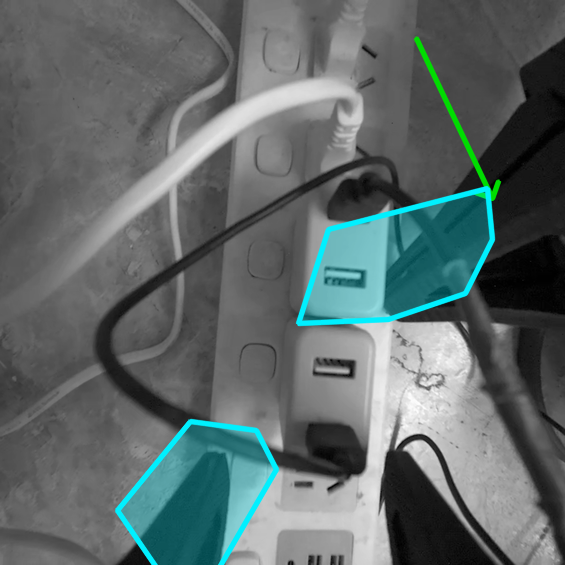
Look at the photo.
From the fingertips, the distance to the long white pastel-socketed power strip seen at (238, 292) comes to 3 inches.
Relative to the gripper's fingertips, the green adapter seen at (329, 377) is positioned 0 inches to the right, 1 inch up and 0 inches forward.
